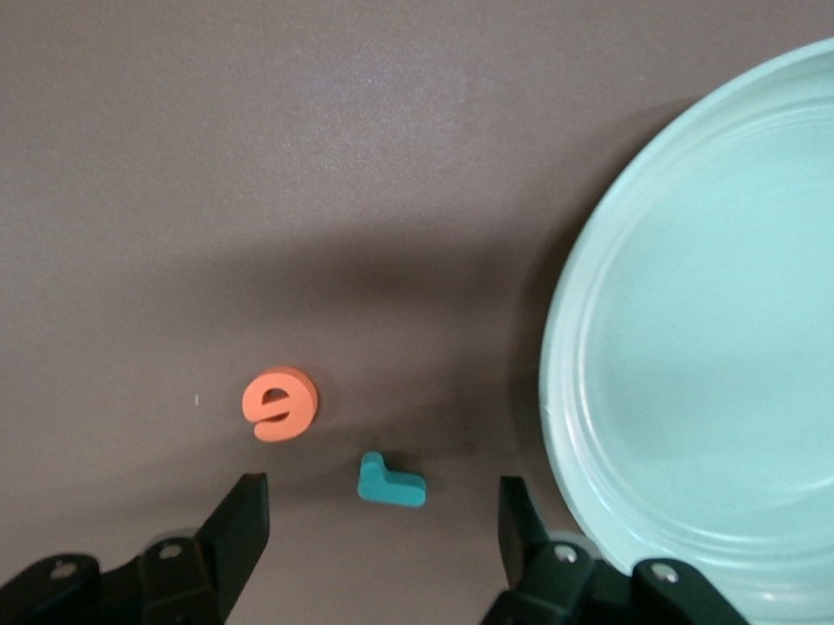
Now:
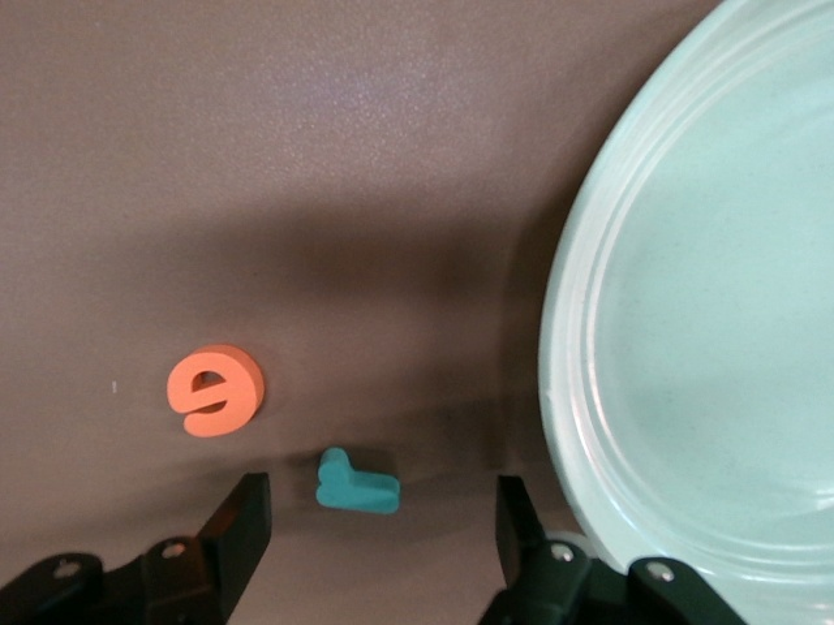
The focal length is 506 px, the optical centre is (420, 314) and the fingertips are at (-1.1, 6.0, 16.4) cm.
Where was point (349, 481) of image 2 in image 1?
[384, 479]
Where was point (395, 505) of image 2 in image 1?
[422, 500]
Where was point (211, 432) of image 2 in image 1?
[275, 438]
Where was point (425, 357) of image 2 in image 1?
[450, 373]
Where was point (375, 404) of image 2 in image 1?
[408, 414]
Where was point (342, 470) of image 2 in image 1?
[378, 470]
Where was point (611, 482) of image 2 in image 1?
[600, 483]
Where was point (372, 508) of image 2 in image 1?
[402, 502]
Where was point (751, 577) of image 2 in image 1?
[717, 563]
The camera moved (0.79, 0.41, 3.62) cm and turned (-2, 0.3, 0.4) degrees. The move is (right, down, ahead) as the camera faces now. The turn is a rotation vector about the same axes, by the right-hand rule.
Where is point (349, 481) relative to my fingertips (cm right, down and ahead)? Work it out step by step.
Same point in image 1: (384, 479)
Lens distortion: small
With the camera's turn undone = (384, 479) rotated by (2, -0.3, -0.4) degrees = (383, 460)
Parallax in x = 383 - 349 = 34 px
Pixels from centre = 383 - 420 = -37 px
Depth = (focal length * move right - pixels from centre * move ahead) / parallax = (506 * 0.79 - (-37) * 3.62) / 34 = (399.74 - (-133.94)) / 34 = 533.68 / 34 = 15.7 cm
Right of the camera = (x - centre x) * depth / focal length = (349 - 420) * 15.7 / 506 = -2.2 cm
Down from the camera = (y - centre y) * depth / focal length = (481 - 314) * 15.7 / 506 = 5.2 cm
Offset = (right, down, depth) - fingertips = (-2.2, 5.2, 15.7) - (-1.1, 6.0, 16.4) = (-1.1, -0.8, -0.7) cm
If I closed now, would that point be between the fingertips? yes
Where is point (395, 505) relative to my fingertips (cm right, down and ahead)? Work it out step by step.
Same point in image 1: (422, 500)
Lens distortion: small
With the camera's turn undone = (422, 500) rotated by (2, -0.3, -0.4) degrees = (421, 480)
Parallax in x = 421 - 395 = 26 px
Pixels from centre = 421 - 420 = 1 px
Depth = (focal length * move right - pixels from centre * move ahead) / parallax = (506 * 0.79 - 1 * 3.62) / 26 = (399.74 - 3.62) / 26 = 396.12 / 26 = 15.2 cm
Right of the camera = (x - centre x) * depth / focal length = (395 - 420) * 15.2 / 506 = -0.8 cm
Down from the camera = (y - centre y) * depth / focal length = (505 - 314) * 15.2 / 506 = 5.7 cm
Offset = (right, down, depth) - fingertips = (-0.8, 5.7, 15.2) - (-1.1, 6.0, 16.4) = (0.3, -0.3, -1.2) cm
If I closed now, would that point be between the fingertips? yes
